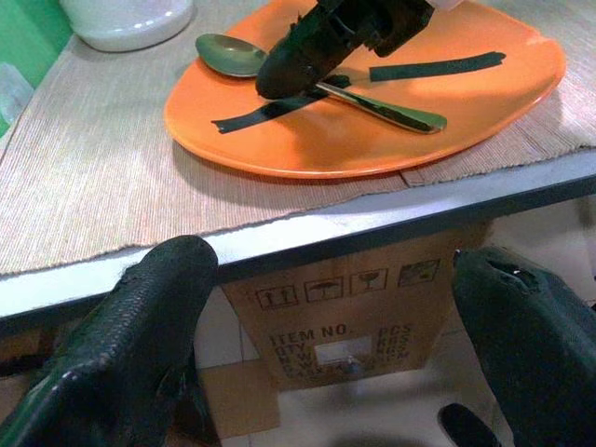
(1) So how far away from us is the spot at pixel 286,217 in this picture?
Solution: 7.4 inches.
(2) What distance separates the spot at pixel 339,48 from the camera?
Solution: 7.0 inches.
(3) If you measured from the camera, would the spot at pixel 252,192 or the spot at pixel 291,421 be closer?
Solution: The spot at pixel 252,192.
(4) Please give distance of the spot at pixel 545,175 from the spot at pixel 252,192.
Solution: 5.7 inches.
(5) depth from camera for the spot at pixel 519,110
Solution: 7.5 inches.
